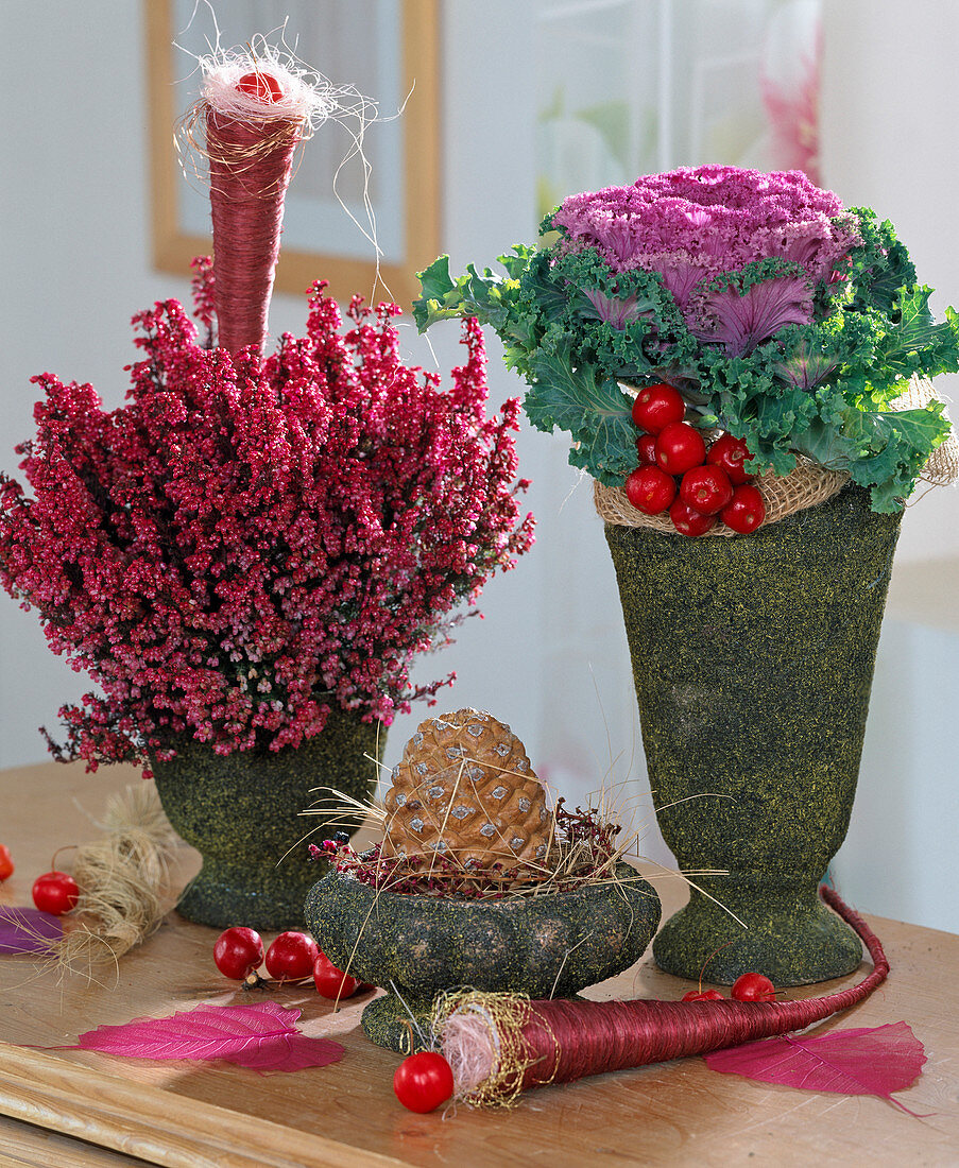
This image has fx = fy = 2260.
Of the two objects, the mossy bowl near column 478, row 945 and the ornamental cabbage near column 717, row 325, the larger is the ornamental cabbage.
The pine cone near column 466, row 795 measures 0.075 metres across.
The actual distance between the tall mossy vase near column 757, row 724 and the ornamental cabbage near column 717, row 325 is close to 0.193 metres.
